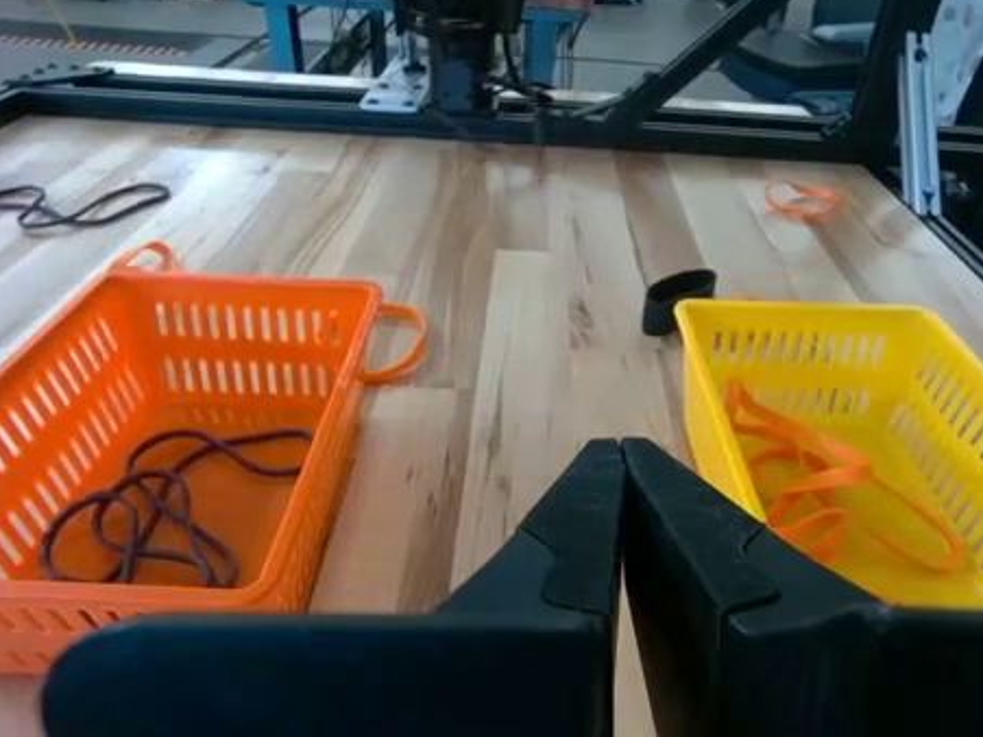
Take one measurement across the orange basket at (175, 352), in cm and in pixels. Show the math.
Real span ≈ 14.8 cm
Edge pixels: (27, 673), (211, 275)
Apparent span = √((211 − 27)² + (673 − 275)²) = 438 px
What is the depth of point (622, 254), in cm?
45.2
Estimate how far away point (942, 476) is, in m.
0.274
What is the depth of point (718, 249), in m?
0.464
